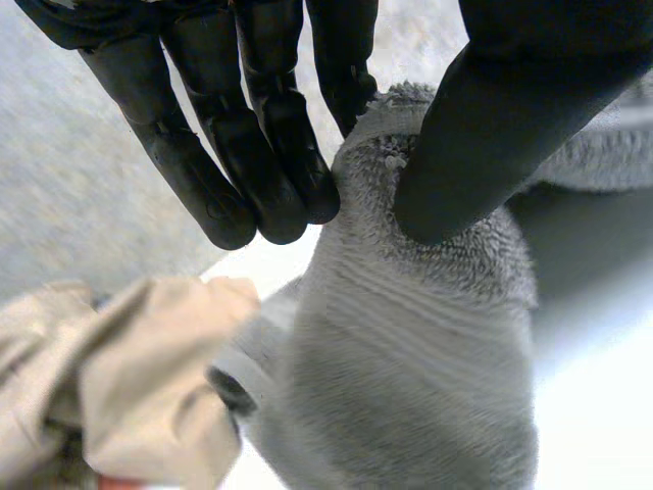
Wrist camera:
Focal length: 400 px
1. what depth is the spot at pixel x=36, y=218 at
In cm, please. Leave out the unit.
52.7
2. What is the true 3D distance from the spot at pixel x=36, y=218 to the spot at pixel x=153, y=169? In cm, please. Leave out the unit.
16.3
3. depth from camera for the spot at pixel x=269, y=273
In cm, please. Leave out the unit.
49.5
